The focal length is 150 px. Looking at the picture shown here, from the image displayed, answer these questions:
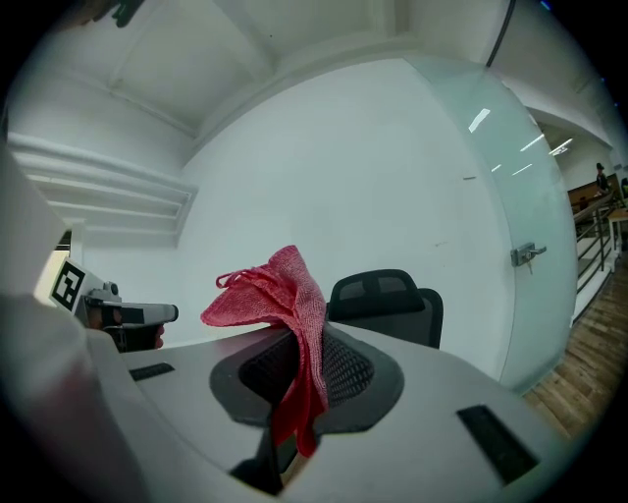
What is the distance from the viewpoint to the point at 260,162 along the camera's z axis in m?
0.888

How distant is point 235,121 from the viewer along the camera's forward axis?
1.020 m

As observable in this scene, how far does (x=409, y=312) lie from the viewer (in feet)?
1.650

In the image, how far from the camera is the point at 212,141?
3.700 feet

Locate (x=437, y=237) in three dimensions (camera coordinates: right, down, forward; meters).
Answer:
(0.562, -0.054, 0.560)

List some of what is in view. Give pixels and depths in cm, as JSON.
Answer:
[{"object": "red cloth", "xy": [309, 329], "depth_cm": 9.0}, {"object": "black chair", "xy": [389, 301], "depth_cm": 51.1}]

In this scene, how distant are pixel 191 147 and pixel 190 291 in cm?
178.0

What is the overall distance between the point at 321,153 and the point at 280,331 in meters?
0.887

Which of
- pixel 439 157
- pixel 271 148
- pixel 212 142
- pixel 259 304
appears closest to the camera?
pixel 259 304

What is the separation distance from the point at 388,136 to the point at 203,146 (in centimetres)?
175.4

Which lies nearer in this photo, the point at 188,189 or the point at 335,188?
the point at 335,188

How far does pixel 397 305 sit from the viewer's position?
19.54 inches

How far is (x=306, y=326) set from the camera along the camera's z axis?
3.56 inches

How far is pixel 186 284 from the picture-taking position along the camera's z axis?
117.6 centimetres

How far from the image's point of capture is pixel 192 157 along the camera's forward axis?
49.53 inches

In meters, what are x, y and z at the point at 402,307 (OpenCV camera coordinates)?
(0.335, 0.218, 0.488)

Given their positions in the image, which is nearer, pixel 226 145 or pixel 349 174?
pixel 349 174

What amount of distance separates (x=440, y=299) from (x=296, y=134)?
46.00 inches
